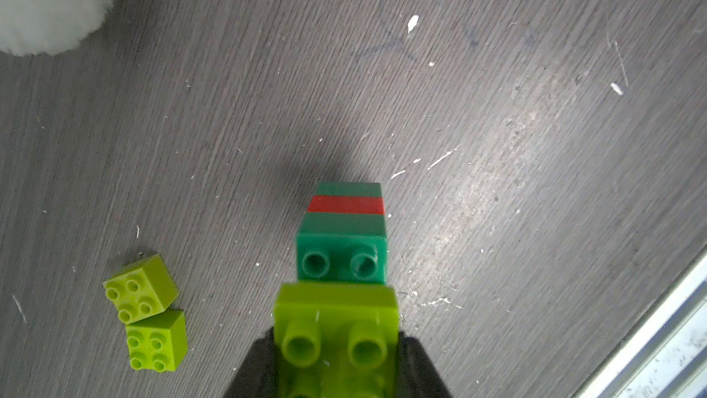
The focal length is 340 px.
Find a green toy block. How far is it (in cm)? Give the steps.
Position in the image: (143, 291)
Opposite edges: (127, 265), (153, 314)
Size in pixels = sqrt((153 - 127)**2 + (314 - 265)**2) = 55 px
True size ~ 3.4 cm
Depth = focal length * true size / size in pixels = 340 * 3.4 / 55 = 21.0 cm
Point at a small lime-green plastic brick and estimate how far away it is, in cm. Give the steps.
Position in the image: (156, 335)
Opposite edges: (154, 316), (160, 371)
Size in pixels = sqrt((160 - 154)**2 + (371 - 316)**2) = 55 px
True size ~ 3.6 cm
Depth = focal length * true size / size in pixels = 340 * 3.6 / 55 = 22.3 cm
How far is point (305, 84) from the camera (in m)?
0.198
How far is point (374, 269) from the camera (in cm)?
9.8
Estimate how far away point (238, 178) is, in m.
0.215
